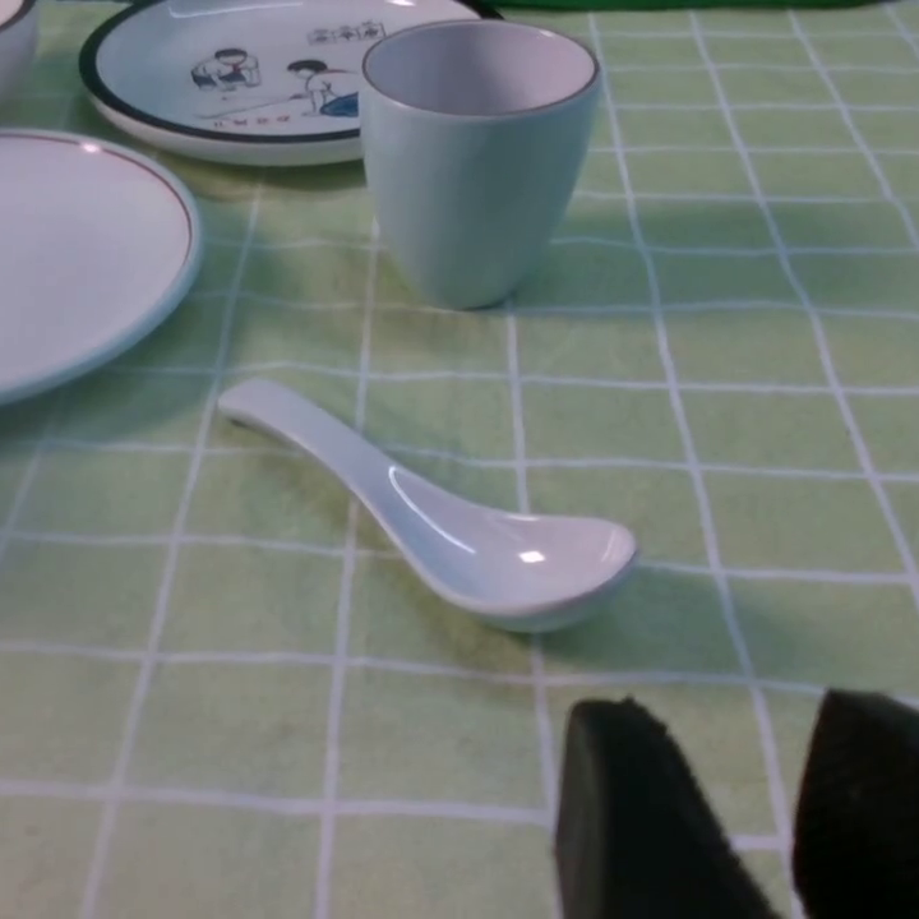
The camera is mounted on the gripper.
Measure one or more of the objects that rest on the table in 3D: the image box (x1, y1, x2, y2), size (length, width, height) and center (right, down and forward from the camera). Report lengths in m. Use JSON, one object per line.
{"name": "white spoon", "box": [218, 379, 637, 633], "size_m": [0.132, 0.034, 0.026], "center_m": [-0.019, 0.009, 0.312]}

